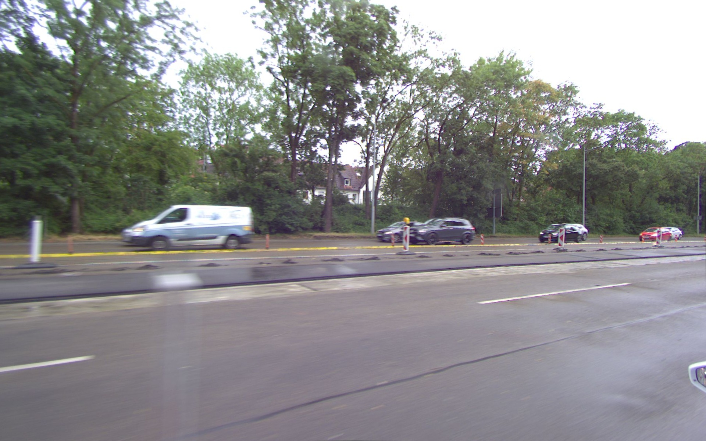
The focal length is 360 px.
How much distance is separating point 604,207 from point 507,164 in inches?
579

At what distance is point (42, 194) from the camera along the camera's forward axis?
839 inches

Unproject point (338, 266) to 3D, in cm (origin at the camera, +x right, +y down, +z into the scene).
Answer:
(-52, 127, 1096)

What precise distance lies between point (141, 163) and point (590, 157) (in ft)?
151

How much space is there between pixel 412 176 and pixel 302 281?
3666 cm

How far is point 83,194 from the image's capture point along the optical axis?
2135 cm

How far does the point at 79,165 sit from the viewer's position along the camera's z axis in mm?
18886

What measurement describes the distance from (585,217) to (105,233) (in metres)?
47.0

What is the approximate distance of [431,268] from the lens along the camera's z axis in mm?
11290

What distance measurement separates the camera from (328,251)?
15908 mm

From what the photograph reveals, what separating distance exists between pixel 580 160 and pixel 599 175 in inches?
105

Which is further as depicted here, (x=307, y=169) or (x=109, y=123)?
(x=307, y=169)

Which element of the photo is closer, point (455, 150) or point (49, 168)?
point (49, 168)

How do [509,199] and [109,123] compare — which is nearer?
[109,123]

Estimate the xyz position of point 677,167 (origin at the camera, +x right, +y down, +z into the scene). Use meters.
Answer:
(42.89, -7.19, 48.18)

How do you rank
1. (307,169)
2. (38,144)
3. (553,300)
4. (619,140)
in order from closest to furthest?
1. (553,300)
2. (38,144)
3. (307,169)
4. (619,140)

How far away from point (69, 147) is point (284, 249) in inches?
501

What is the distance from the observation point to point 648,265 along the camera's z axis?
1302 centimetres

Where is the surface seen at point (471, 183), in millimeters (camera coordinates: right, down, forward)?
(10631, -3496, 33339)

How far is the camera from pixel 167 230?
1506 centimetres

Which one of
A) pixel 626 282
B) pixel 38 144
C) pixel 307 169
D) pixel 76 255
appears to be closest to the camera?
pixel 626 282

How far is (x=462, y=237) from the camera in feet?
78.7

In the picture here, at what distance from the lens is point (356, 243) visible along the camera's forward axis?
62.8ft
